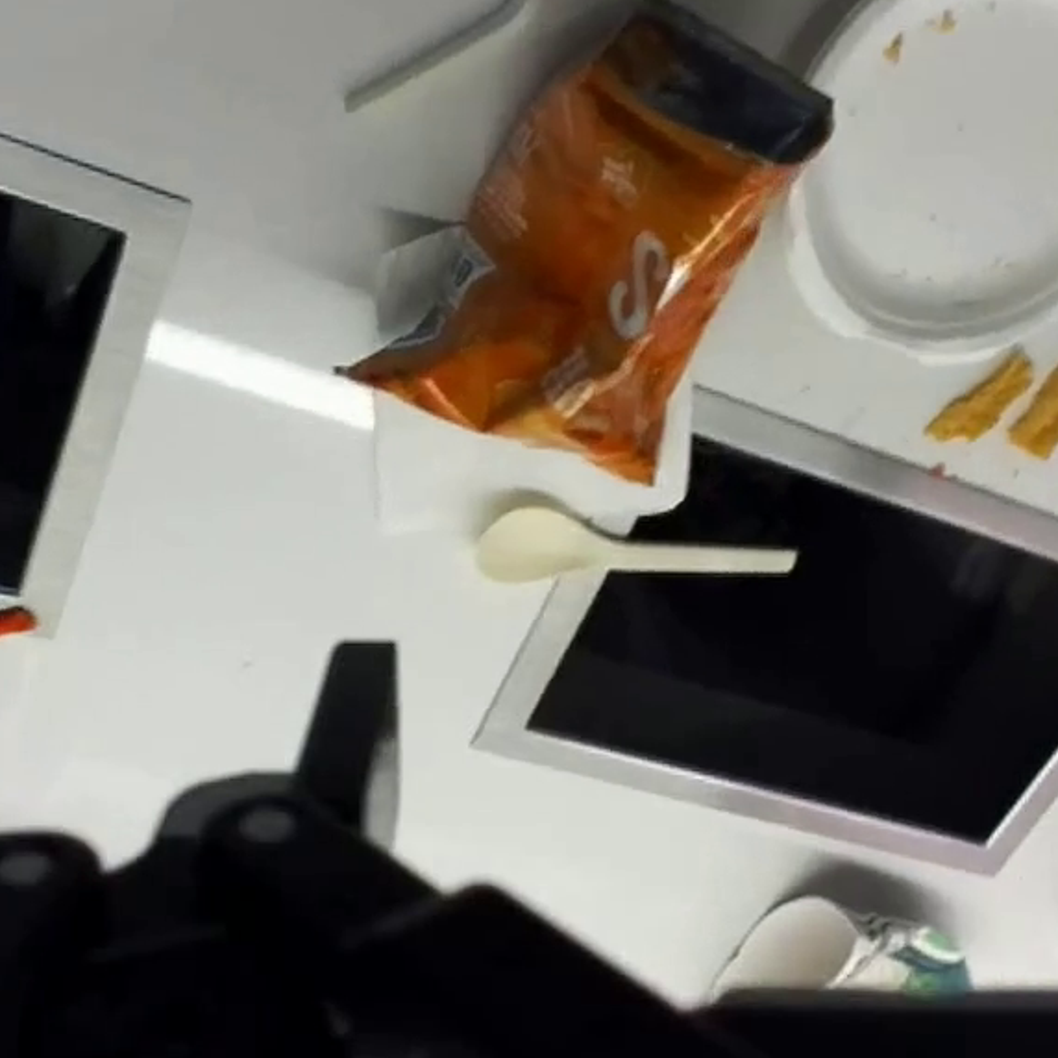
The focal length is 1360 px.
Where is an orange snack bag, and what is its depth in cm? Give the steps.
Position in the image: (661, 145)
Edge pixels: (495, 433), (703, 22)
Apparent span = √((703 - 495)² + (433 - 22)²) = 461 px
Actual span ≈ 14.4 cm
Distance from the camera = focal length · actual span / apparent span = 1360 · 14.4 / 461 = 42.5 cm
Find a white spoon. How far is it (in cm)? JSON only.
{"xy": [537, 542], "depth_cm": 54.2}
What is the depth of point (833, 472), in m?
0.548
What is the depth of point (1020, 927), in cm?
70.7
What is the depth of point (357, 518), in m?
0.528
